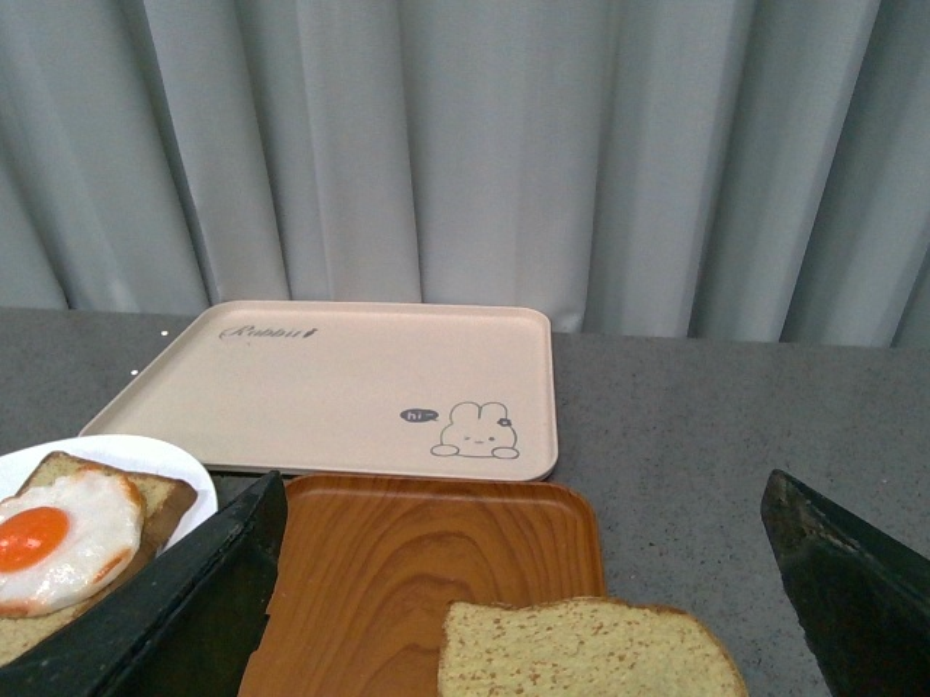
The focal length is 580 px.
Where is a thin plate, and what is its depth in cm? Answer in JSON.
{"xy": [295, 388], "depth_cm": 53.0}
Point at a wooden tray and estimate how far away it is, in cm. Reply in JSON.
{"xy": [382, 551], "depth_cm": 37.2}
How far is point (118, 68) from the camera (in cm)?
52.2
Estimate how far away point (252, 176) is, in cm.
57.1
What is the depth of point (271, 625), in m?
0.328
